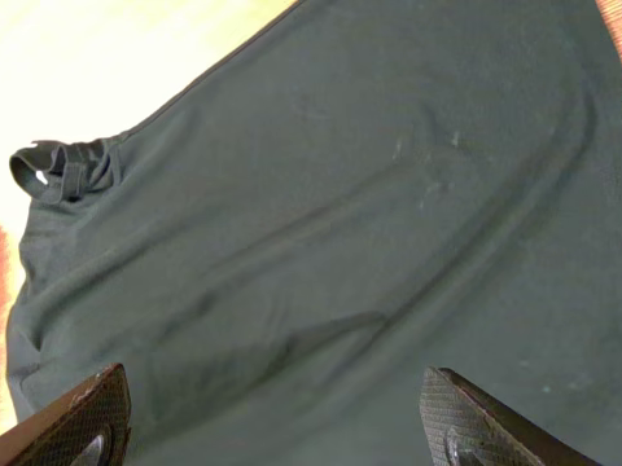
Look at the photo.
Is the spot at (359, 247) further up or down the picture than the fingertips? Up.
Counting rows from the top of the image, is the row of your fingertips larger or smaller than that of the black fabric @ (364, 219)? Larger.
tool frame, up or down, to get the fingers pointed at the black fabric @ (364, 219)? Down.
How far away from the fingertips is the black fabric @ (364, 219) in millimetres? Around 229 mm.
